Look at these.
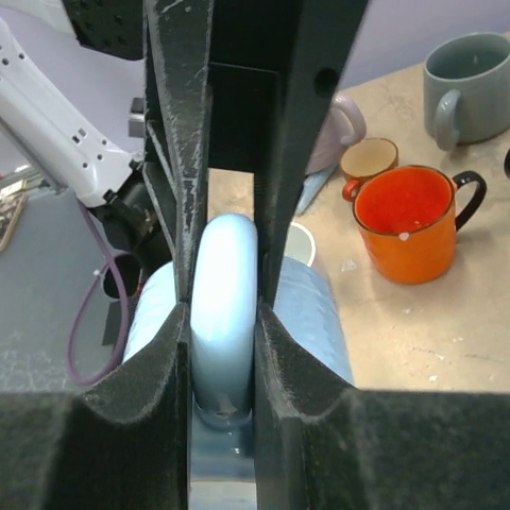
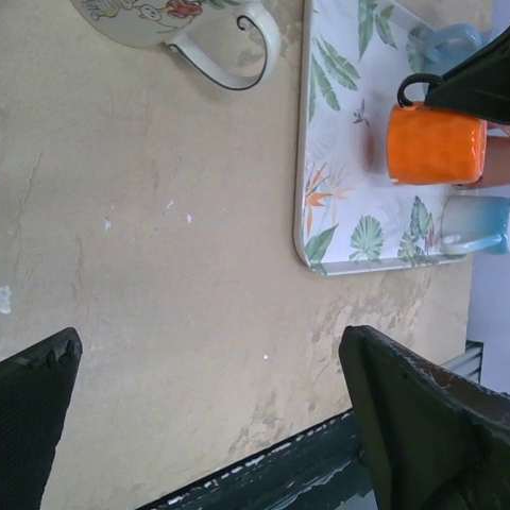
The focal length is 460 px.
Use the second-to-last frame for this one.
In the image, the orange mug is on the right.
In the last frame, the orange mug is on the right.
